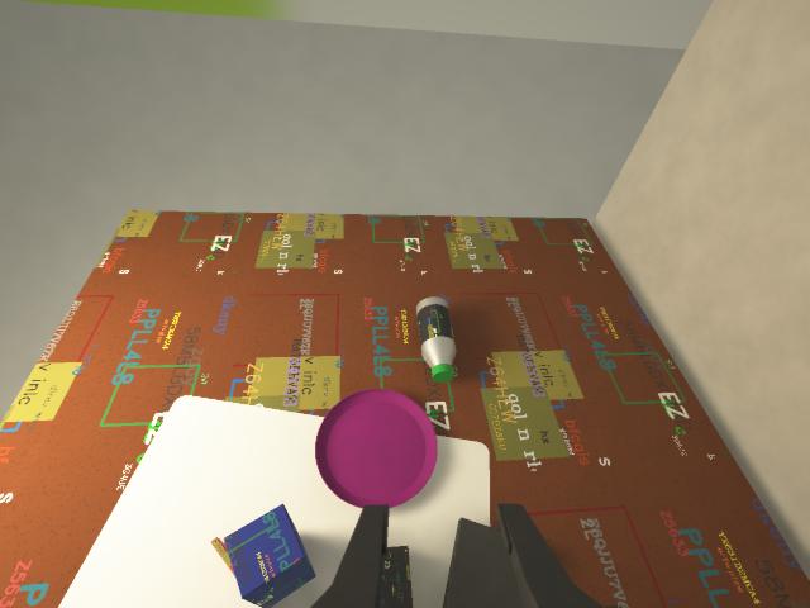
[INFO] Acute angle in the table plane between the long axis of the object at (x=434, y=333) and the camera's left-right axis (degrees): 86
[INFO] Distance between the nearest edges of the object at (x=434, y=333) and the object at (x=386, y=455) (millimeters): 42
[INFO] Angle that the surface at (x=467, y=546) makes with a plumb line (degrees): 90
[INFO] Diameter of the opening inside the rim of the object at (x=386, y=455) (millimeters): 153
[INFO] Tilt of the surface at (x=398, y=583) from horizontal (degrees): 0
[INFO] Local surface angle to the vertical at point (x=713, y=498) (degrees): 90
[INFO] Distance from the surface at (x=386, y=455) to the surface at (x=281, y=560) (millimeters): 194
